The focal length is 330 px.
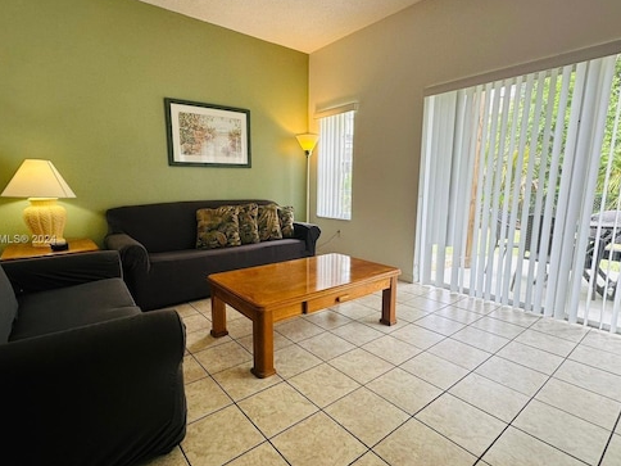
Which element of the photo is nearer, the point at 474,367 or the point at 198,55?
the point at 474,367

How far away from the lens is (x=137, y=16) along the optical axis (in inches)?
119

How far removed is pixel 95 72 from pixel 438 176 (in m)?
3.26

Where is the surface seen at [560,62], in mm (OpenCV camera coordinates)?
(1718, -1176, 2335)

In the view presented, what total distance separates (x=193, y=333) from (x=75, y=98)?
2281 millimetres

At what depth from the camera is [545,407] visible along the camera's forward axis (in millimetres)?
1584

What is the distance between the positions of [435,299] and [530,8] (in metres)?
2.35

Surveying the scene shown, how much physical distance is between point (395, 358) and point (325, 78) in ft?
11.4

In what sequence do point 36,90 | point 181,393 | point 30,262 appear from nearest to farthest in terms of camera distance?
point 181,393 → point 30,262 → point 36,90

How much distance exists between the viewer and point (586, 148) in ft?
7.52

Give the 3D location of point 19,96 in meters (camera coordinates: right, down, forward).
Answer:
(-2.33, -1.08, 2.58)

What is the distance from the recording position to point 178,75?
10.8 feet

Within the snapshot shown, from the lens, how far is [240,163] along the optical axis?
3846mm

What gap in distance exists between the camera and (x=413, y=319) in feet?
8.46

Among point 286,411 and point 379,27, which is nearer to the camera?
point 286,411

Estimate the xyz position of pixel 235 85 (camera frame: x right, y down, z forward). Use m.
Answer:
(-0.86, -1.66, 3.71)

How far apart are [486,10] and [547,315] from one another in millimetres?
2450

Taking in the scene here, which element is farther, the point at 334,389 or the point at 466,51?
the point at 466,51

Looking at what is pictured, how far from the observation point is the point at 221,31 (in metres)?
3.53

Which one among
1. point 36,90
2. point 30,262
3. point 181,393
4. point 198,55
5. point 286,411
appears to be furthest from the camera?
point 198,55

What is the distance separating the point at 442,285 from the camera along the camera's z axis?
3.25 m

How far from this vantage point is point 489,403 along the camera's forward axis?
1.60 m

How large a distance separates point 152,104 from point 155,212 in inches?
41.6
